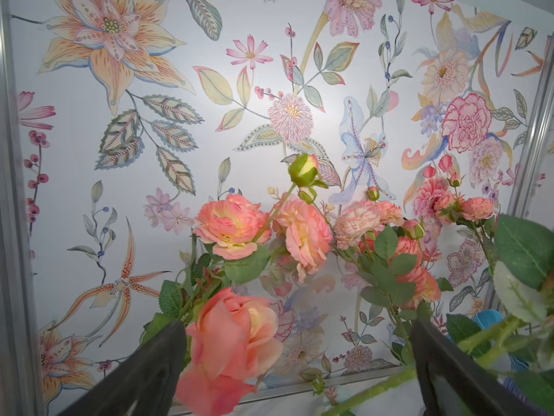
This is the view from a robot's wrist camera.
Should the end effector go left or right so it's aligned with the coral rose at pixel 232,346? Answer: left
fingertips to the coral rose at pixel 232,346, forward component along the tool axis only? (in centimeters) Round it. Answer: 4
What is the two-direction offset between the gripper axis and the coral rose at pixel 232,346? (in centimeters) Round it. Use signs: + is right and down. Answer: [-4, 6]
